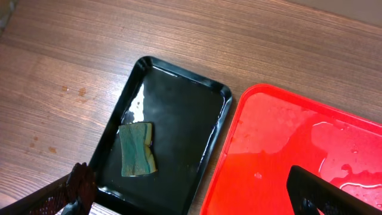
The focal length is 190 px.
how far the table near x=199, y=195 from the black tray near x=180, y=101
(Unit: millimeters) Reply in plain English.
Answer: The actual distance between the table near x=199, y=195 and the black tray near x=180, y=101 is close to 177 millimeters.
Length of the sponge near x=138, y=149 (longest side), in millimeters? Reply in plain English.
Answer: The actual length of the sponge near x=138, y=149 is close to 97 millimeters.
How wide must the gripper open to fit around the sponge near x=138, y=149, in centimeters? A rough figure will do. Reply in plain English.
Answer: The real-world width of the sponge near x=138, y=149 is close to 5 centimeters.
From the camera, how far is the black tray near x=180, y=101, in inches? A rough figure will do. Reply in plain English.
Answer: In camera coordinates, the black tray near x=180, y=101 has a depth of 15 inches.
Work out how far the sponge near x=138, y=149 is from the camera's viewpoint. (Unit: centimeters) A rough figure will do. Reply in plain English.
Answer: In camera coordinates, the sponge near x=138, y=149 has a depth of 36 centimeters.
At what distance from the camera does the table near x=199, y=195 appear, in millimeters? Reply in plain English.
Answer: The table near x=199, y=195 lies at roughly 351 millimeters from the camera.
